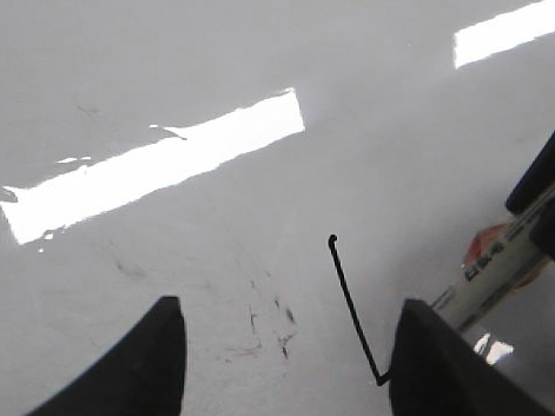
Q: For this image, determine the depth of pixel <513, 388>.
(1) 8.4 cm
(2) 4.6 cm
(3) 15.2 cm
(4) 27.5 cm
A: (1)
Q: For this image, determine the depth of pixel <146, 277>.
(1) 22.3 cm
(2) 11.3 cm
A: (1)
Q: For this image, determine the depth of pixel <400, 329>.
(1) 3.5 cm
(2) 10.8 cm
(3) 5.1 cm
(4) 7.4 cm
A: (2)
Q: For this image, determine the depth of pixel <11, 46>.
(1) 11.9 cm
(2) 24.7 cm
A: (2)
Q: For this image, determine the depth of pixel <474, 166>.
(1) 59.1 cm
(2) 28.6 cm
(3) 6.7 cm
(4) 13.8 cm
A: (2)
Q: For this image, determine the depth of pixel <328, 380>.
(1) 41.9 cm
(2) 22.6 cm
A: (2)
